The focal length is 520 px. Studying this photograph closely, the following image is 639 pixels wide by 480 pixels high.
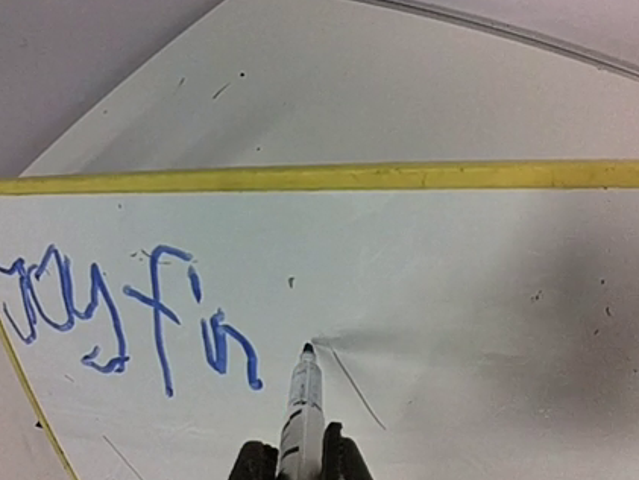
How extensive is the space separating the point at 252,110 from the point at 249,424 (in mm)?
359

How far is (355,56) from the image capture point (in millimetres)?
496

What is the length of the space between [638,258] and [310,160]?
1.097 ft

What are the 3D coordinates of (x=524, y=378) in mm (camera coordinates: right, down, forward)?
(59, 41, 141)

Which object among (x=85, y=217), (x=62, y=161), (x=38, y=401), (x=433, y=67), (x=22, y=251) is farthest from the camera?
(x=62, y=161)

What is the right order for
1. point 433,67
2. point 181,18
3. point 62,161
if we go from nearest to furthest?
1. point 433,67
2. point 62,161
3. point 181,18

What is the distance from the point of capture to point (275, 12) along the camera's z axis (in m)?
0.59

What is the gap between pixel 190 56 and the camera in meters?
0.57

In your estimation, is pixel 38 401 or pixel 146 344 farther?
pixel 38 401

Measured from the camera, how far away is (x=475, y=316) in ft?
0.45

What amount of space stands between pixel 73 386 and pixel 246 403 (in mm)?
95

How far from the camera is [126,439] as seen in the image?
220mm

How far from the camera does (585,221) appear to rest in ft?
0.38

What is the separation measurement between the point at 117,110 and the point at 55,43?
0.11 m

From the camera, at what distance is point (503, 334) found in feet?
0.45

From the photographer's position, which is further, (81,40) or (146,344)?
(81,40)

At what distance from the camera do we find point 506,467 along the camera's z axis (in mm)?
157

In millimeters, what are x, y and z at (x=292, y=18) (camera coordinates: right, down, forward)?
(-30, -254, 565)

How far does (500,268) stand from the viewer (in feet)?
0.42

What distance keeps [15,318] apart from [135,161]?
29.9 cm

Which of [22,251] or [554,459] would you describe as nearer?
[554,459]

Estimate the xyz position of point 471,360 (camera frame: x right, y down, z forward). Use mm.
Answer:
(43, 35, 143)

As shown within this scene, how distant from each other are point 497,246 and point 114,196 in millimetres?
117
